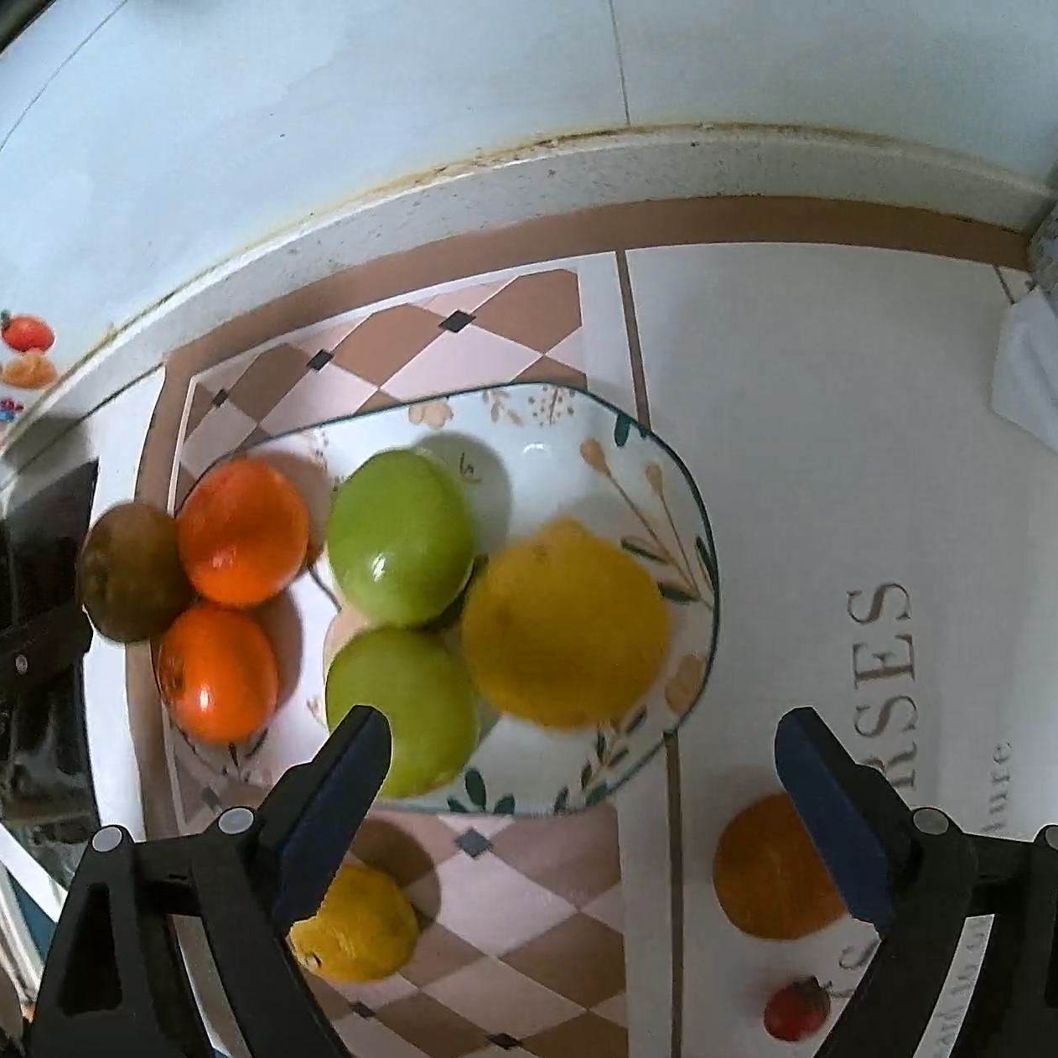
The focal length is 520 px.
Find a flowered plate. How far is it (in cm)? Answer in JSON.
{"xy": [671, 469], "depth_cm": 17.1}
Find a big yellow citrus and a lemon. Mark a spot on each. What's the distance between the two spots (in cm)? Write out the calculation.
Big yellow citrus: pixel (567, 624), depth ≈ 13.1 cm
Lemon: pixel (357, 922), depth ≈ 15.0 cm
Gap across the image ≈ 14.6 cm
Depth gap = 15.0 − 13.1 = 1.9 cm
Total distance = √(gap across the image² + depth gap²) = √(14.6² + 1.9²) = 14.7 cm
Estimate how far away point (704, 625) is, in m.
0.163
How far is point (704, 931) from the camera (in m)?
0.170
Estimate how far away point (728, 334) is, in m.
0.205
